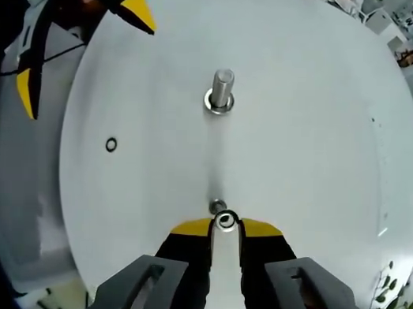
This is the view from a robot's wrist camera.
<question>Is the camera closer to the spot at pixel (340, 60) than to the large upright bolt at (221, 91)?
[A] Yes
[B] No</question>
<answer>B</answer>
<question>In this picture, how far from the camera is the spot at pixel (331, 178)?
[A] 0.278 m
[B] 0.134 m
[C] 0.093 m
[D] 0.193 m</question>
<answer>D</answer>
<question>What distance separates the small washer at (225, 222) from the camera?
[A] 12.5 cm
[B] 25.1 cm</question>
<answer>A</answer>
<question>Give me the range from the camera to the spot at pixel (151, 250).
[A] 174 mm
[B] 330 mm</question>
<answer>A</answer>
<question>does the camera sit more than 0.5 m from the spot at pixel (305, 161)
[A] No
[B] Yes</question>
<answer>A</answer>
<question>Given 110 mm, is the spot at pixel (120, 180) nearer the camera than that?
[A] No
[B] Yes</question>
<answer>A</answer>
